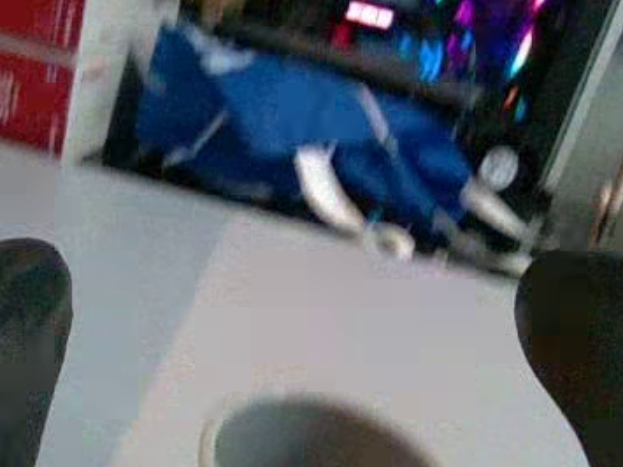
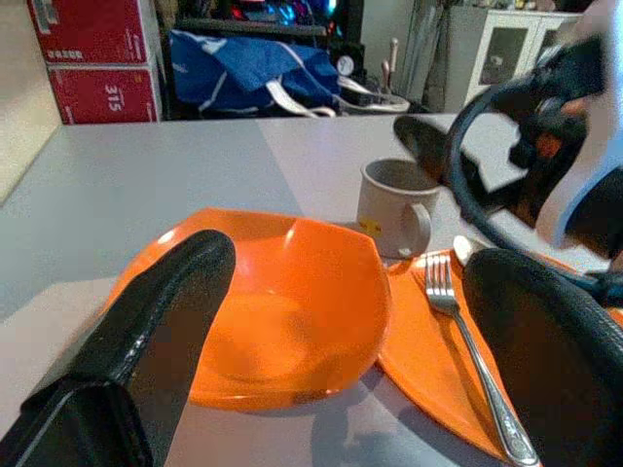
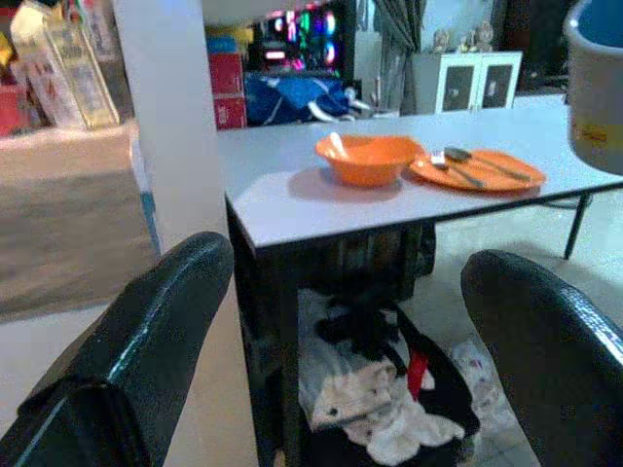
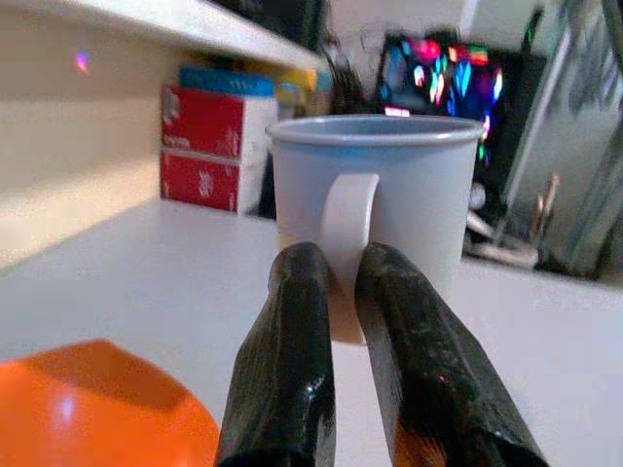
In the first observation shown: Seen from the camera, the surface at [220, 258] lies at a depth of fifty-three centimetres.
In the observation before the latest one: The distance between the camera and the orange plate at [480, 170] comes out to sixty-eight centimetres.
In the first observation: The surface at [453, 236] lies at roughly seventy-four centimetres from the camera.
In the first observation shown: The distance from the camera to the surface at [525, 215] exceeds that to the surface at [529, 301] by seventy-three centimetres.
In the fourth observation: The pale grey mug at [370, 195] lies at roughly ten centimetres from the camera.
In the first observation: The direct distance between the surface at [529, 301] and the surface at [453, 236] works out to sixty-five centimetres.
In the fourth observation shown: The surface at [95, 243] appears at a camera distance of fifty-five centimetres.
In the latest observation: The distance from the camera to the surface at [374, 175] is eleven centimetres.
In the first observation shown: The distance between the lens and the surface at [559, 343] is nine centimetres.
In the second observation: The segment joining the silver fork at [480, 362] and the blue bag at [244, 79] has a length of sixty-nine centimetres.
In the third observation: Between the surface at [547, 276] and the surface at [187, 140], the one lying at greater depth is the surface at [187, 140].
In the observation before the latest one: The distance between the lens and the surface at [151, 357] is six centimetres.
